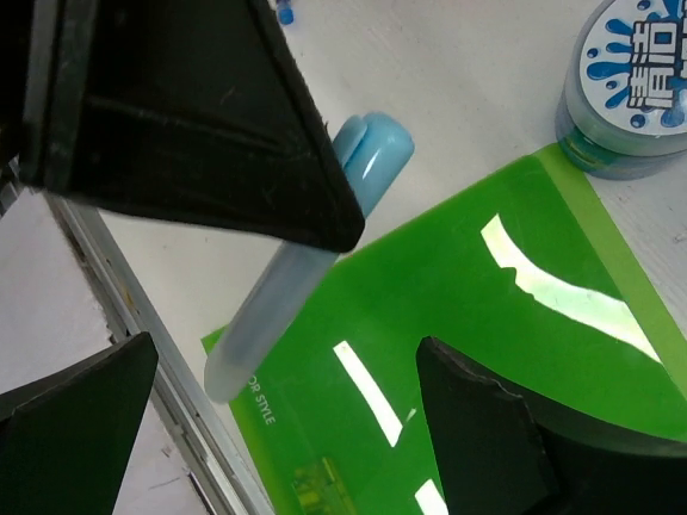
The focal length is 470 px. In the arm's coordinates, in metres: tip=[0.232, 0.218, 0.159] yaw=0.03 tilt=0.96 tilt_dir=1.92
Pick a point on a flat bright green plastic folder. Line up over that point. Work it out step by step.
Flat bright green plastic folder: pixel (466, 305)
Going straight down, the gripper lands at: (391, 323)
Gap right in the picture ≈ 0.043 m
Gap up in the picture ≈ 0.011 m
Picture right, in the arm's axes = (cos(yaw), sin(yaw)) = (cos(0.03), sin(0.03)) = (1.000, 0.030)
Picture up, in the arm's axes = (-sin(yaw), cos(yaw)) = (-0.030, 1.000)
Move = gap right × picture right + gap up × picture up = 0.043 × (1.000, 0.030) + 0.011 × (-0.030, 1.000) = (0.043, 0.012) m
Goal = tip + move = (0.232, 0.218) + (0.043, 0.012) = (0.275, 0.230) m
Length of the move = √(0.043² + 0.012²) = 0.045 m
Lined up already (within 0.02 m)? 0.045 ≥ 0.02, so no
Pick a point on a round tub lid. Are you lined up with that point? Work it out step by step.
Round tub lid: pixel (633, 60)
Going straight down, the gripper lands at: (391, 323)
Gap right in the picture ≈ 0.107 m
Gap up in the picture ≈ 0.103 m
Picture right, in the arm's axes = (cos(yaw), sin(yaw)) = (cos(0.03), sin(0.03)) = (1.000, 0.030)
Picture up, in the arm's axes = (-sin(yaw), cos(yaw)) = (-0.030, 1.000)
Move = gap right × picture right + gap up × picture up = 0.107 × (1.000, 0.030) + 0.103 × (-0.030, 1.000) = (0.104, 0.106) m
Goal = tip + move = (0.232, 0.218) + (0.104, 0.106) = (0.336, 0.324) m
Length of the move = √(0.104² + 0.106²) = 0.148 m
Lined up (within 0.02 m)? 0.148 ≥ 0.02, so no
